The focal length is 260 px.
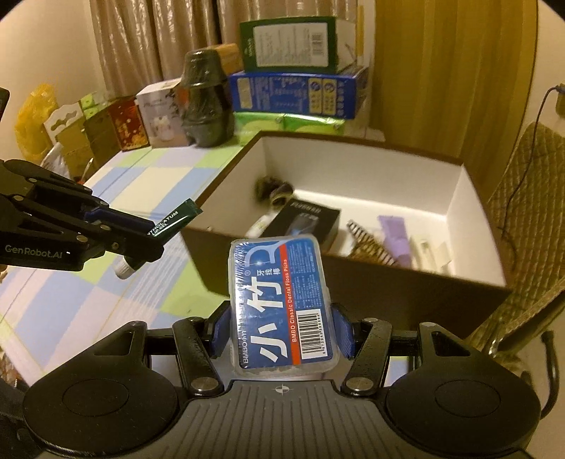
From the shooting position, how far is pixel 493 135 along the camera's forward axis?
1.758 feet

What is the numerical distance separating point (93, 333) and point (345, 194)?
1.480 ft

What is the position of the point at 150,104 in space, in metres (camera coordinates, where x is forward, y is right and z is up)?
(0.562, -0.331, 0.367)

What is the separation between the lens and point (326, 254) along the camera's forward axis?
0.694ft

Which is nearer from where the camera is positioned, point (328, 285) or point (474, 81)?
point (328, 285)

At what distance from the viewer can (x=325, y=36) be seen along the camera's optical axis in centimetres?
36.4

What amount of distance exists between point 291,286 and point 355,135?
529 mm

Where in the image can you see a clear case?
[280, 303]

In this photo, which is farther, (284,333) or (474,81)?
(474,81)

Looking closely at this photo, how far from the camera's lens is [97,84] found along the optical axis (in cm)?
137.0

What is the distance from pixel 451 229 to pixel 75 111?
1.861 meters

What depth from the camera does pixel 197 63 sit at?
1.512 ft

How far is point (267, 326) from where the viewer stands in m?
0.119

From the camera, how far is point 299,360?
111mm

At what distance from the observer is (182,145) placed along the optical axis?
648mm

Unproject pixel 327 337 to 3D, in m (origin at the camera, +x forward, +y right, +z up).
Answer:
(0.115, 0.022, -0.042)

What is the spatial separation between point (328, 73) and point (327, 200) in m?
0.248

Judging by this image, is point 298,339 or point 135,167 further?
point 135,167
